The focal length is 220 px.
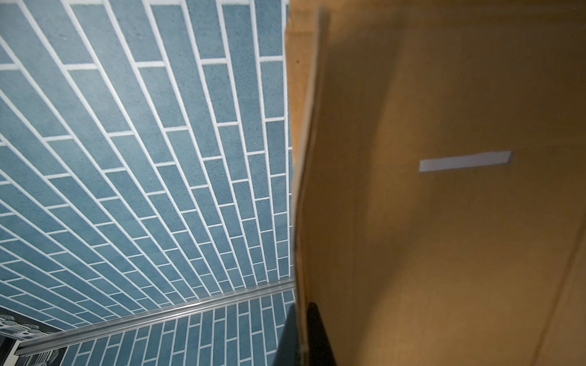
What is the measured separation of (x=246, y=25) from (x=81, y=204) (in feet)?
1.418

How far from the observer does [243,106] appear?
14.66 inches

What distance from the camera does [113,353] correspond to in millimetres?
686

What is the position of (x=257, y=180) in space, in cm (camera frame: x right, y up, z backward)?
(-7.7, 0.3, -48.3)

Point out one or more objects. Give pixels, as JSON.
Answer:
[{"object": "cardboard", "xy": [454, 222]}]

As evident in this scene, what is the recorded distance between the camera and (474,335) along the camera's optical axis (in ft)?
0.428

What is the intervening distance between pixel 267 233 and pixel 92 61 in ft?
1.517

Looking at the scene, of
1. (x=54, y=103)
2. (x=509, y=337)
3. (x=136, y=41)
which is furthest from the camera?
(x=54, y=103)

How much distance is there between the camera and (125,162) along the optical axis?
39.2 centimetres

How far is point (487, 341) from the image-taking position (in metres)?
0.131

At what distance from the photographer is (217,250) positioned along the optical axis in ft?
2.016

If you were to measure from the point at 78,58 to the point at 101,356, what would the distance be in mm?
830

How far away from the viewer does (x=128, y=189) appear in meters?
0.429

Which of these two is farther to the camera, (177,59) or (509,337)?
(177,59)

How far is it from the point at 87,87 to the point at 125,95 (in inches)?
1.66

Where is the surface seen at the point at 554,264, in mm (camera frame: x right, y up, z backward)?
(151, -44, -117)

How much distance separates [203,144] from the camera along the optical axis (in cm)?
40.0

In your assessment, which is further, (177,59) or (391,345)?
(177,59)
